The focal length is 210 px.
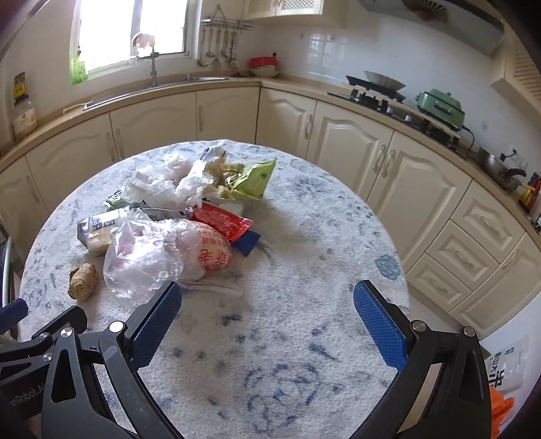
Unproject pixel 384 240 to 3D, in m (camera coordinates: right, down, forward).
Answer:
(0.166, 0.026, 0.257)

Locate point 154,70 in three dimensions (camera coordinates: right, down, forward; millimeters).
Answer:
(-669, -909, 877)

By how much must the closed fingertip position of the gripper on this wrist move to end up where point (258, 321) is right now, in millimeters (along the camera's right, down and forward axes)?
(-7, 51, 39)

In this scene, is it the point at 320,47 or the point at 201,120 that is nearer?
the point at 201,120

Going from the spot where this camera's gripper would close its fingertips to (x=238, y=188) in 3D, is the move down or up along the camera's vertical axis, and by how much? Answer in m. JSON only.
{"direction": "up", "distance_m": 0.074}

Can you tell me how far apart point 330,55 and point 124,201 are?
1.630m

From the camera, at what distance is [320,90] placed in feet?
3.192

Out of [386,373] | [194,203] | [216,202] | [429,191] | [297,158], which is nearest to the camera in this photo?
[386,373]

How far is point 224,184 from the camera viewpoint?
0.967 ft

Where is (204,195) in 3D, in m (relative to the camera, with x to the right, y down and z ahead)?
(-0.074, -0.032, 0.246)

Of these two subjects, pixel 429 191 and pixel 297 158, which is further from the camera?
pixel 429 191

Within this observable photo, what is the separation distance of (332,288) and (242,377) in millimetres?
123

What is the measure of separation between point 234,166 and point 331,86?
1442 mm

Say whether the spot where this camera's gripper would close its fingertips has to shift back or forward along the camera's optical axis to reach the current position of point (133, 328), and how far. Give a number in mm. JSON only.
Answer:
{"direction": "back", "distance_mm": 66}

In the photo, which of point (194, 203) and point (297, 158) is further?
point (297, 158)

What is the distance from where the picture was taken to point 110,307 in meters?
0.149

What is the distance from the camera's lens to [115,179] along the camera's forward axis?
30.4 centimetres

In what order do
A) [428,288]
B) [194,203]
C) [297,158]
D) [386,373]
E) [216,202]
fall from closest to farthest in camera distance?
[386,373]
[194,203]
[216,202]
[297,158]
[428,288]

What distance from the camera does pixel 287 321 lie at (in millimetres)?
169

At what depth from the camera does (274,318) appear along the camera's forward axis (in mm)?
171

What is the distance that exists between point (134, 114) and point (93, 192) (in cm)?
61.0

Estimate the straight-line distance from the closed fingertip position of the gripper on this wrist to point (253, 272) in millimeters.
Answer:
79

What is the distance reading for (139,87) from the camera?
943 millimetres

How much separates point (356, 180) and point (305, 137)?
0.352 metres

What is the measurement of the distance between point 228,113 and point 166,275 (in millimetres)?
1087

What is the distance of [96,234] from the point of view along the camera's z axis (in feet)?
0.597

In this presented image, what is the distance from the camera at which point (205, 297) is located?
179 millimetres
